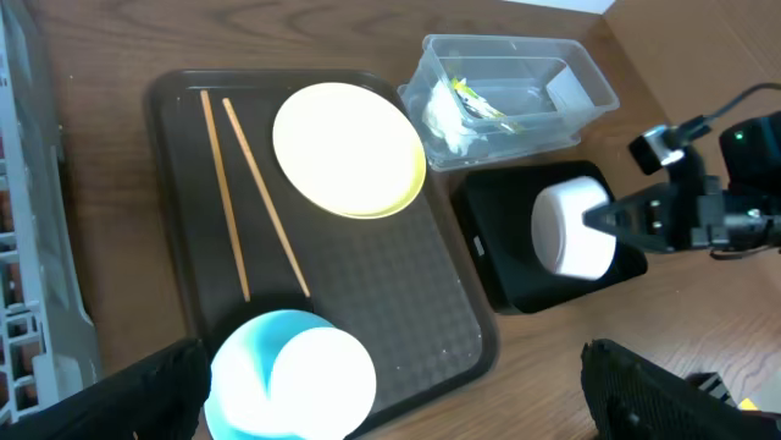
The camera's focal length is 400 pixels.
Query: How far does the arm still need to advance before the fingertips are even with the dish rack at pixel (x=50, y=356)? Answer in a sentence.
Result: The gripper's remaining advance to be level with the dish rack at pixel (x=50, y=356) is 9.2 centimetres.
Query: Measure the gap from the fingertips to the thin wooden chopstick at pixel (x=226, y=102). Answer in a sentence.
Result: The thin wooden chopstick at pixel (x=226, y=102) sits 42.6 centimetres from the gripper's fingertips.
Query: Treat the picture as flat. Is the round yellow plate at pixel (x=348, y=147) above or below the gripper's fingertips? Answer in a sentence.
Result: In the picture, the round yellow plate at pixel (x=348, y=147) is above the gripper's fingertips.
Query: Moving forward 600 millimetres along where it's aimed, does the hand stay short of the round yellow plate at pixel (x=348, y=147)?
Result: no
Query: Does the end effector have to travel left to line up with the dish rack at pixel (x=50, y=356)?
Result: yes
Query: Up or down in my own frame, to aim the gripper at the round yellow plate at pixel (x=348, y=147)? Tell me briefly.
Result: The gripper should go down.
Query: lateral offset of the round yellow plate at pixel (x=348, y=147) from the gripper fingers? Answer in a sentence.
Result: The off-center distance of the round yellow plate at pixel (x=348, y=147) from the gripper centerline is 5.5 centimetres to the left.
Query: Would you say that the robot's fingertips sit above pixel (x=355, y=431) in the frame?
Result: Yes.
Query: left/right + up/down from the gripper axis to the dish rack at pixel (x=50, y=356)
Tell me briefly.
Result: You'd move 19.0 centimetres to the left and 9.2 centimetres down.
